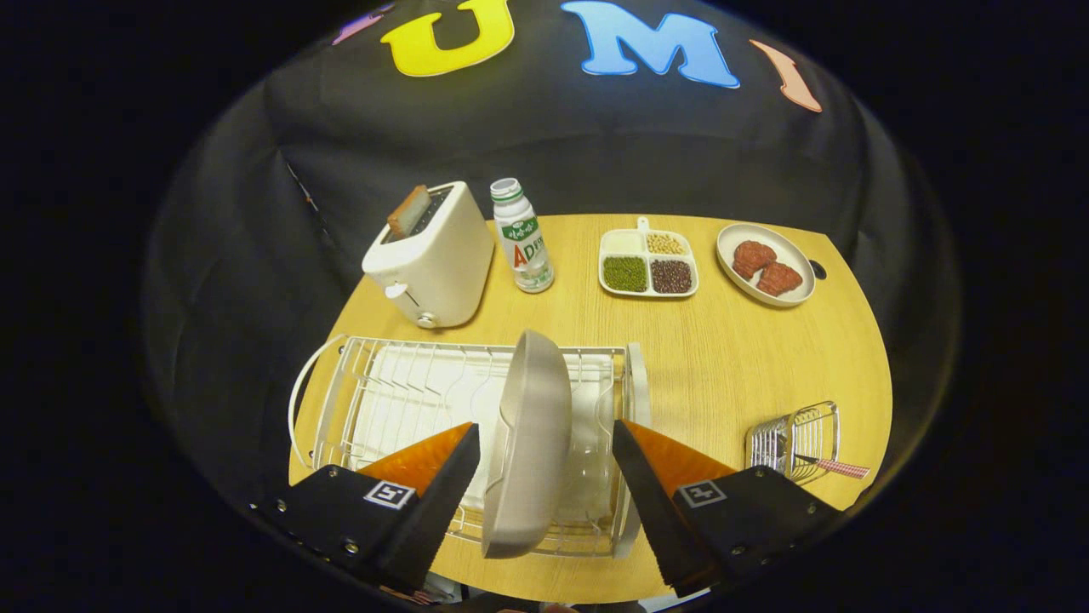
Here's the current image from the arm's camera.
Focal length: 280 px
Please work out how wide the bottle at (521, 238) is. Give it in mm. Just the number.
54
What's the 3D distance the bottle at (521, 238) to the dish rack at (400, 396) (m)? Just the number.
0.302
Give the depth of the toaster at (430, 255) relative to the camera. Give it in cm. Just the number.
30.0
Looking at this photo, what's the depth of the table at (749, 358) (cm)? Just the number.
31.3
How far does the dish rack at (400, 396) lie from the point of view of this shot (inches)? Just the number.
13.5
